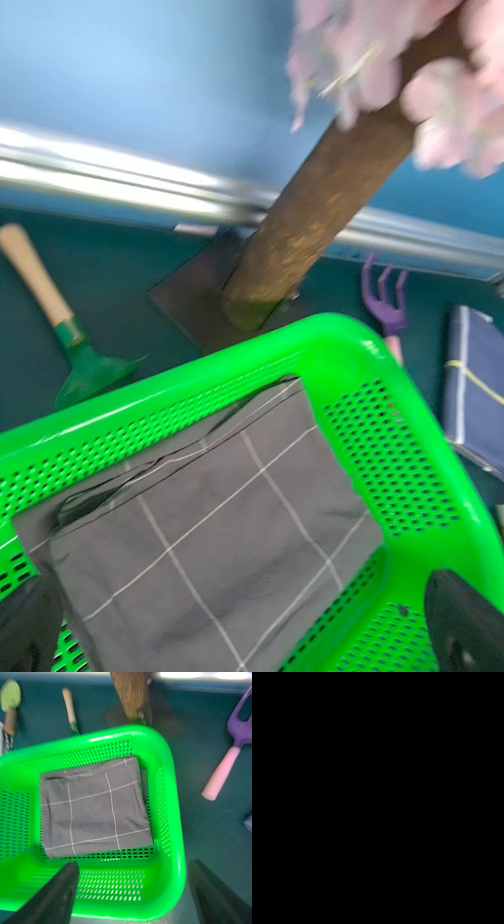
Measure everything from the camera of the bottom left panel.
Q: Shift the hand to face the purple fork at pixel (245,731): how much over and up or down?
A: Right: 212 millimetres and up: 68 millimetres
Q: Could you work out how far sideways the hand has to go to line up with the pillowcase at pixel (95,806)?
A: Left: 75 millimetres
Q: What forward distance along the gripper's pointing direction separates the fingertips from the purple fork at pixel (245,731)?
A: 221 millimetres
